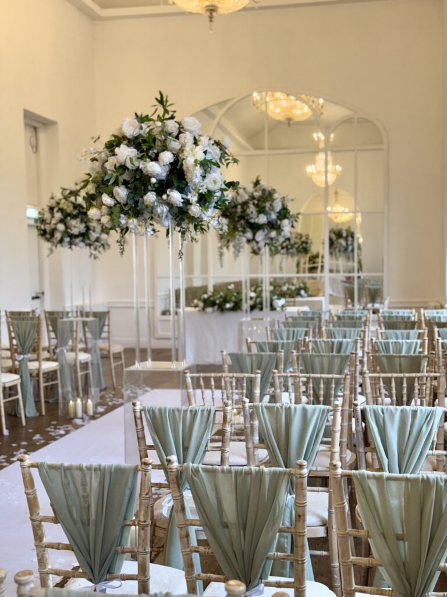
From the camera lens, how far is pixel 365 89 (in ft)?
41.1

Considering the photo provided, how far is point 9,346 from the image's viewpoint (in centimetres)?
840

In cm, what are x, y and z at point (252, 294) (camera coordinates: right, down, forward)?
(45, -6, 1052)

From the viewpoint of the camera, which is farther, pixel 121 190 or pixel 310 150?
pixel 310 150

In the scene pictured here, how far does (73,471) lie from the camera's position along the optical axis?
2.12 meters

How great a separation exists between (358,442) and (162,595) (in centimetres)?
201

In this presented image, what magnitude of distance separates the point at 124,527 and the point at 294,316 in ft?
20.1

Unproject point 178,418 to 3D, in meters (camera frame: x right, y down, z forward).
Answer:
(-0.19, 0.52, 2.97)

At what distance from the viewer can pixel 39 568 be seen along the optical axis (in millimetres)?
2162

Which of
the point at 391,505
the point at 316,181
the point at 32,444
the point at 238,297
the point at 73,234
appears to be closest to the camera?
the point at 391,505

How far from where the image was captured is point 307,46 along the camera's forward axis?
12703 millimetres

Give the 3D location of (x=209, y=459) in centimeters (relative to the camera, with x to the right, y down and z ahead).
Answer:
(-8, 87, 373)

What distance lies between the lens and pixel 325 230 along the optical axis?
42.4 feet

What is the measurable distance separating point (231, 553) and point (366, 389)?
6.88 feet

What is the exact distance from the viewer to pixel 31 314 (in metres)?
9.01

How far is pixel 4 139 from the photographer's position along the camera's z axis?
10.3 metres

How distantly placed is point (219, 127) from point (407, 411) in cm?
1101

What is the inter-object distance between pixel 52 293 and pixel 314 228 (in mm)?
4967

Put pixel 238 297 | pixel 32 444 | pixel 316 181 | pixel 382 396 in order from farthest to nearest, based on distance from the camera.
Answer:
pixel 316 181
pixel 238 297
pixel 32 444
pixel 382 396

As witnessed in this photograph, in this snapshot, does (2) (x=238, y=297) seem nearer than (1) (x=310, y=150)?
Yes

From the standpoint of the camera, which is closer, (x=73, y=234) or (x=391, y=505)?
(x=391, y=505)

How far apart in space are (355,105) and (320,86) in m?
0.74

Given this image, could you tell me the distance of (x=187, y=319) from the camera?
10703mm
